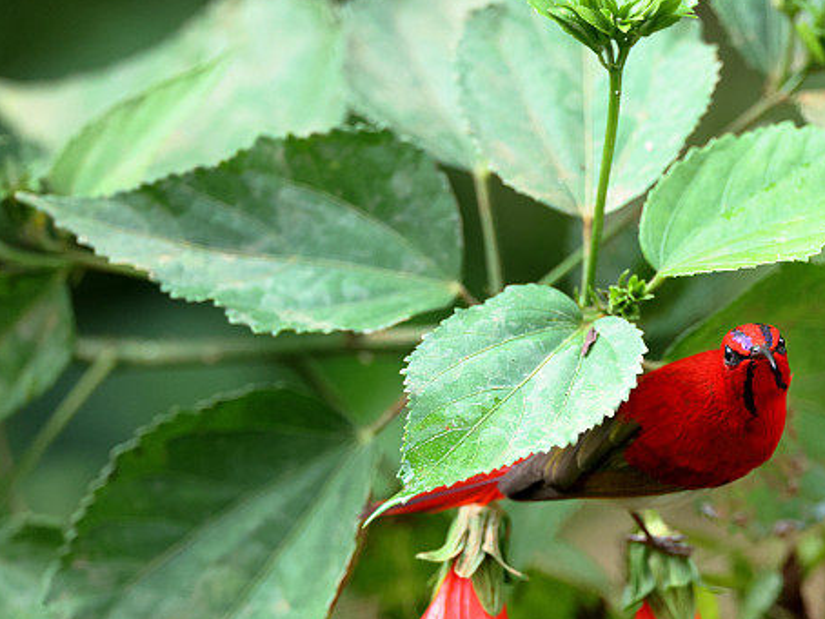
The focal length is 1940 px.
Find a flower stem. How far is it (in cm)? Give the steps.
Location: (604, 175)
Endpoints: (586, 304), (620, 49)
Span in the image = √((620 − 586)² + (304 − 49)²) = 257 px
Real span ≈ 4.5 cm
Distance from the camera = focal length × real span ÷ span in the image = 1940 × 4.5 ÷ 257 = 34.0 cm
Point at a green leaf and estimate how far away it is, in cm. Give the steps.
Location: (289, 233)
Endpoints: (24, 196), (457, 236)
Span in the image = √((457 − 24)² + (236 − 196)²) = 435 px
Real span ≈ 8.9 cm
Distance from the camera = focal length × real span ÷ span in the image = 1940 × 8.9 ÷ 435 = 39.7 cm
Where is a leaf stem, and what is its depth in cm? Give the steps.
Location: (237, 349)
Endpoints: (73, 353), (426, 331)
Span in the image = √((426 − 73)² + (353 − 331)²) = 354 px
Real span ≈ 8.7 cm
Distance from the camera = focal length × real span ÷ span in the image = 1940 × 8.7 ÷ 354 = 47.7 cm
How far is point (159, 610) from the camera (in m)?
0.404
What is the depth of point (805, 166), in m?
0.358
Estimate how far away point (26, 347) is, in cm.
45.5
